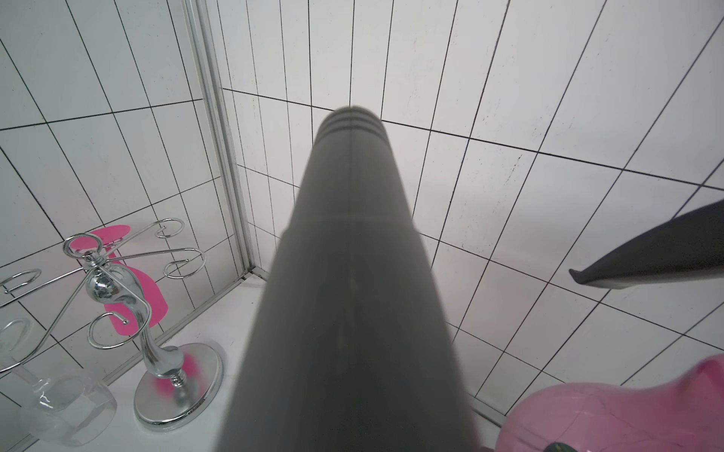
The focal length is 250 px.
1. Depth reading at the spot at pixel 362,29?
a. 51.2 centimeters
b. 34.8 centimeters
b
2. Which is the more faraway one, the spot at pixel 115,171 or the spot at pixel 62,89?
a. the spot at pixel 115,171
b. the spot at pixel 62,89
a
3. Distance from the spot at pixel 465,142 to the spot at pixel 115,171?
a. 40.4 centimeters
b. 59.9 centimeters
b
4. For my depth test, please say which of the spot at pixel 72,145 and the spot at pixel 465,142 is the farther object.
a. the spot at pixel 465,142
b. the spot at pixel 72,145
b
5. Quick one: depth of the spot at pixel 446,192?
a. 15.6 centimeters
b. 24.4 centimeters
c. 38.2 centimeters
c
